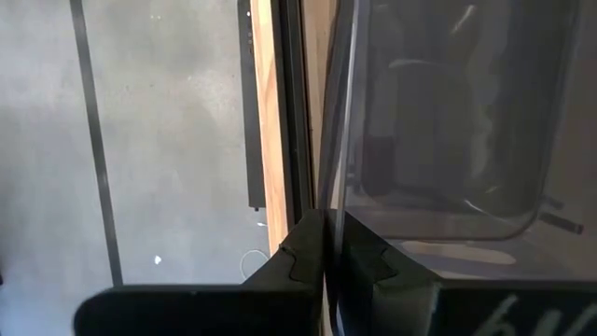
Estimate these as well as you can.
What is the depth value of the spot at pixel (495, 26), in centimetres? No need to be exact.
18 cm

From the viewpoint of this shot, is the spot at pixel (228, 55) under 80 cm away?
no

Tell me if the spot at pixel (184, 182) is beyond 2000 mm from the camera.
no

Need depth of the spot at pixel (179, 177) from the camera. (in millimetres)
1330 mm

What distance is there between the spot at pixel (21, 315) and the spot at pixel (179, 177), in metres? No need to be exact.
1.58 m

